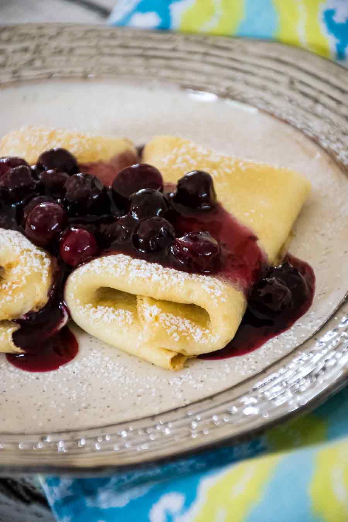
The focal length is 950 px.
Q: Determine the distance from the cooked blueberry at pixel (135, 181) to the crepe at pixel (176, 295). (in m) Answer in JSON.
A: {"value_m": 0.05}
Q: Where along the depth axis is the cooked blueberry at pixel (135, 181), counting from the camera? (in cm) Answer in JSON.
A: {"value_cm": 31}
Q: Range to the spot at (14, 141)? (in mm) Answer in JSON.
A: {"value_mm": 345}
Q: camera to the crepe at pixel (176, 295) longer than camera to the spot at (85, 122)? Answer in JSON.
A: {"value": false}
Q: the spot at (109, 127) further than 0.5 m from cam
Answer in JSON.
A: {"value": false}
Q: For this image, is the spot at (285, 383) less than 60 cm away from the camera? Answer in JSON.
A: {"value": true}
